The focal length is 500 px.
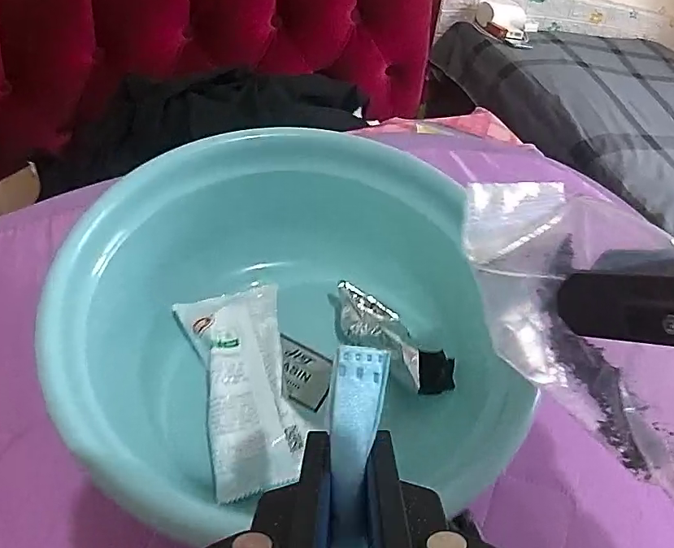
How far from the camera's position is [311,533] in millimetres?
80

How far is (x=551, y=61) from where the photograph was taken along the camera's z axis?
114.5 cm

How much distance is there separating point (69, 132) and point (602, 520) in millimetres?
1016

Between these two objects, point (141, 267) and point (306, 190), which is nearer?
point (141, 267)

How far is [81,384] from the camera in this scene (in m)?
0.218

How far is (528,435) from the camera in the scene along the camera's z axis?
30.9 centimetres

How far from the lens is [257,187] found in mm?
344

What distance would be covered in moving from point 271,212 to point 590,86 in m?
1.125

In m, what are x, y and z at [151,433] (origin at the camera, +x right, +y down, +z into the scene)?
(-0.108, 0.091, 0.266)

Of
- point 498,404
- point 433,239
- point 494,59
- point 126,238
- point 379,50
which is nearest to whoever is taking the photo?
point 498,404

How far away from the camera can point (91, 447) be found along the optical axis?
0.187 metres

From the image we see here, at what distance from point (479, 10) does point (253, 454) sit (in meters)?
1.324

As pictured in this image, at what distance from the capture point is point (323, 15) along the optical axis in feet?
3.079

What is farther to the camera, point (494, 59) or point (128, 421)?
point (494, 59)

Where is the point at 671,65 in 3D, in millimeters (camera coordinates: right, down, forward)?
(1208, -797, 1421)

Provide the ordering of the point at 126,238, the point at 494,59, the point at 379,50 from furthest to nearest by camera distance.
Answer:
the point at 494,59 > the point at 379,50 > the point at 126,238

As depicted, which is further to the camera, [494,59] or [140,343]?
[494,59]

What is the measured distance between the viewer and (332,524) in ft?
0.339

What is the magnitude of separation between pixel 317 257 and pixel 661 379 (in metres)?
0.271

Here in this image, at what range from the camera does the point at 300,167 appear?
34.4 centimetres

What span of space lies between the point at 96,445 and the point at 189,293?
6.31 inches

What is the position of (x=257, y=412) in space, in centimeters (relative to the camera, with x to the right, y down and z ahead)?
(-4.6, 7.8, 27.5)

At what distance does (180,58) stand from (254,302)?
2.480 feet
